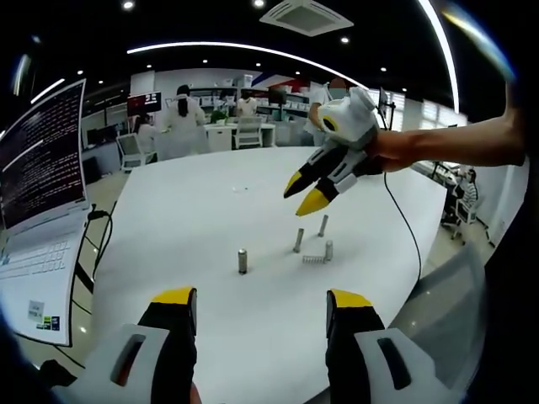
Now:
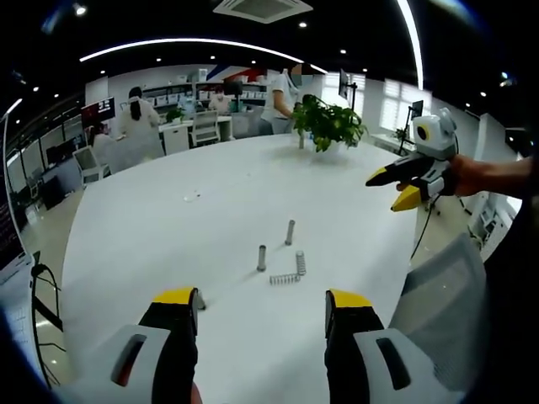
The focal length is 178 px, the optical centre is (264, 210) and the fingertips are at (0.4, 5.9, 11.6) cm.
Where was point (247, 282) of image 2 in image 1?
[282, 259]
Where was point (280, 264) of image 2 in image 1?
[312, 250]
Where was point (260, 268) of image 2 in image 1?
[296, 250]
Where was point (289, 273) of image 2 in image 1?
[320, 256]
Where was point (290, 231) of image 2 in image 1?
[324, 225]
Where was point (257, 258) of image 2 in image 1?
[295, 239]
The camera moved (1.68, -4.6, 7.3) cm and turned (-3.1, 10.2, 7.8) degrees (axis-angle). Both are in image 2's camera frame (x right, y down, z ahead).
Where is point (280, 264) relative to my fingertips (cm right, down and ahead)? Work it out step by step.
Same point in image 1: (312, 250)
Lens distortion: small
Corrected for the turn = (312, 250) rotated by (3.1, -10.2, -7.8) degrees = (283, 234)
Parallax in y = 234 − 264 = -30 px
Pixels from centre = 234 − 210 = 24 px
Depth = (focal length × move down − pixels from centre × move ahead) ÷ parallax = (178 × (-4.6) − 24 × 7.3) ÷ (-30) = (-818.8 − 175.2) ÷ (-30) = -994 ÷ (-30) = 33.1 cm
Right of the camera ≈ 3.1 cm
Down from the camera ≈ 10.5 cm
From the fingertips = (right, down, depth) − fingertips = (3.1, 10.5, 33.1) − (0.4, 5.9, 11.6) = (2.7, 4.6, 21.5) cm
Would closing now pinch that exact spot? no
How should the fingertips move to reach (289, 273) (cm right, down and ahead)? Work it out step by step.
Same point in image 1: (320, 256)
Lens distortion: small
Corrected for the turn = (320, 256) rotated by (3.1, -10.2, -7.8) degrees = (291, 239)
Parallax in y = 239 − 273 = -34 px
Pixels from centre = 239 − 210 = 29 px
Depth = (focal length × move down − pixels from centre × move ahead) ÷ parallax = (178 × (-4.6) − 29 × 7.3) ÷ (-34) = (-818.8 − 211.7) ÷ (-34) = -1030.5 ÷ (-34) = 30.3 cm
Right of the camera ≈ 4.4 cm
Down from the camera ≈ 11.5 cm
From the fingertips = (right, down, depth) − fingertips = (4.4, 11.5, 30.3) − (0.4, 5.9, 11.6) = (4.0, 5.6, 18.7) cm
Would closing now pinch that exact spot? no
